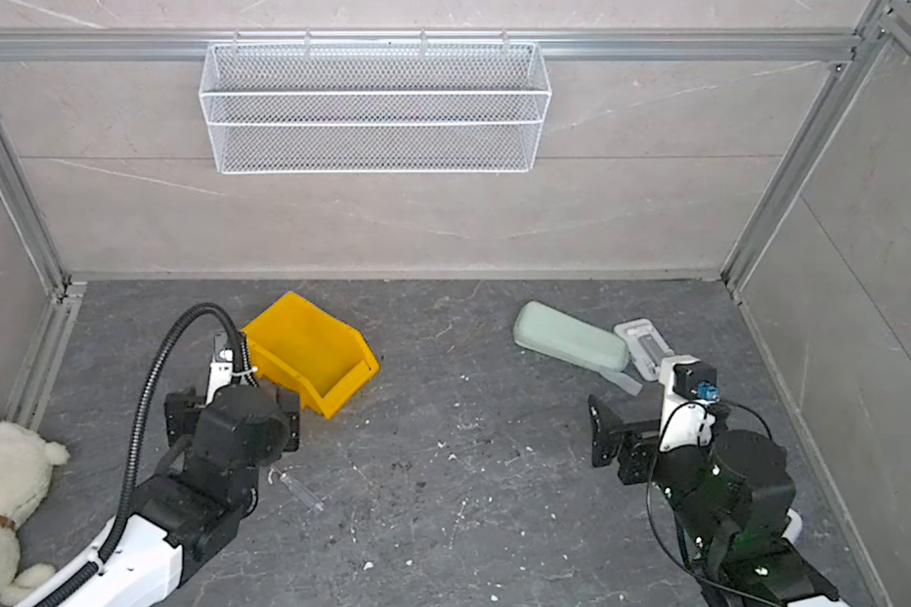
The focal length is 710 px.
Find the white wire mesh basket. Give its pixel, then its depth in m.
(255, 119), 0.958 m
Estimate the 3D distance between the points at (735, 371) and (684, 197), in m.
0.29
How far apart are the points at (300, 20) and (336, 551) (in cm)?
69.1
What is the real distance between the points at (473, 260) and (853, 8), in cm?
62.7
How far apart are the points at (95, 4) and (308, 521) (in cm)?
72.2
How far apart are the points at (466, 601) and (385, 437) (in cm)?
25.6
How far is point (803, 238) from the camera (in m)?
1.10
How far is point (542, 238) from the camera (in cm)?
121.0
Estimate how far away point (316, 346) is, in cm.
111.1
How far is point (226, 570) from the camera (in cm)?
90.5
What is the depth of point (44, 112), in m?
1.02
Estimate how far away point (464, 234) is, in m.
1.21
